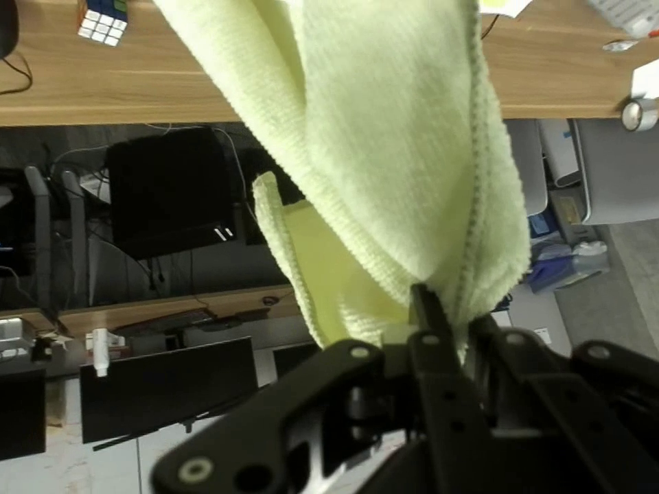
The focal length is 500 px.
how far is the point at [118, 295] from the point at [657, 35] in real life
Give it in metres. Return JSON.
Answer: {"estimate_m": 2.790}
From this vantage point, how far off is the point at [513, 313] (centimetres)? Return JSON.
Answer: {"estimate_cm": 322.3}
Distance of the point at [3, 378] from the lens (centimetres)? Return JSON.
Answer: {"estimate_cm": 251.1}
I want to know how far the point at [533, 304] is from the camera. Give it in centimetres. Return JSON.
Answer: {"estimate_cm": 327.3}
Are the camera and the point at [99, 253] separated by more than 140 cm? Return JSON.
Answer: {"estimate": true}
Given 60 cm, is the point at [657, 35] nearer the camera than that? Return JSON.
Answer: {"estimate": false}
